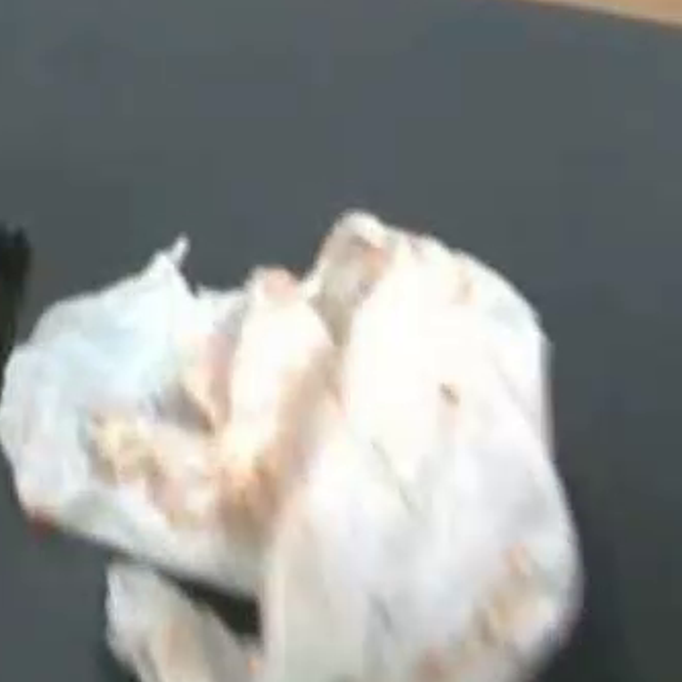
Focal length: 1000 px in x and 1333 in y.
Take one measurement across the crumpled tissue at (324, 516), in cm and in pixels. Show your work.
True span ≈ 6.7 cm
Edge pixels: (111, 553), (559, 477)
Apparent span = sqrt((559 - 111)^2 + (553 - 477)^2) = 454 px
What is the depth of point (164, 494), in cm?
14.4
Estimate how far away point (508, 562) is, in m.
0.135
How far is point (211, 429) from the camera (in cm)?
14.6
